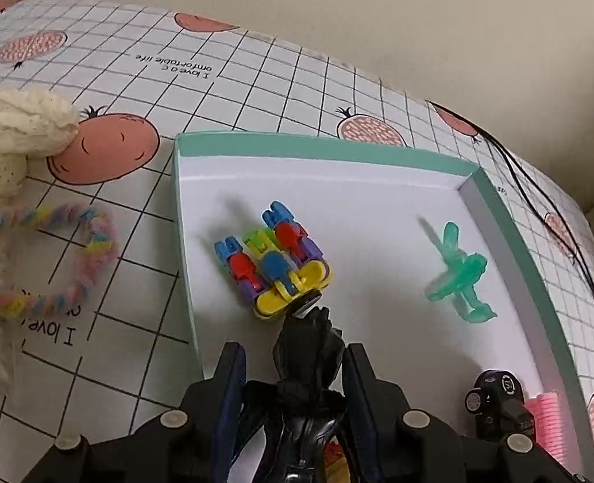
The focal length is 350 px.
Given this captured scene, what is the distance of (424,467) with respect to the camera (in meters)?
0.059

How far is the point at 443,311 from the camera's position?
0.202 m

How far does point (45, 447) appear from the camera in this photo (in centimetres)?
9.0

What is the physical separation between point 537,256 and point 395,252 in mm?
205

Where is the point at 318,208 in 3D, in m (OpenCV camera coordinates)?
(0.013, -0.020, 0.207)

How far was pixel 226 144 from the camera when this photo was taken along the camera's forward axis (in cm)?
18.1

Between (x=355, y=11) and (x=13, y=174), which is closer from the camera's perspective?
(x=13, y=174)

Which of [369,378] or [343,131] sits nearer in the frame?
[369,378]

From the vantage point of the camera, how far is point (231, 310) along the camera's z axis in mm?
153

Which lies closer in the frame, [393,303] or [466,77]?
[393,303]

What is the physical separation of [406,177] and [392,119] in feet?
0.311

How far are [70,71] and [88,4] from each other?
150mm

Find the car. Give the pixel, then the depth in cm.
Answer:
(499, 403), 14.1 cm

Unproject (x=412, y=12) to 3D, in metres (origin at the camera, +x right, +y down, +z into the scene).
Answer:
(0.121, -0.240, 0.297)

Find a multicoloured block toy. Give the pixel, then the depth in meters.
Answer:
[275,260], 0.128 meters

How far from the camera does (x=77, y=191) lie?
153mm

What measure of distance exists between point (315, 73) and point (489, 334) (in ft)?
0.884

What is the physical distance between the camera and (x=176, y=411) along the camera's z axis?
0.077 meters

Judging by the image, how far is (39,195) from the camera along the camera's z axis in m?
0.143
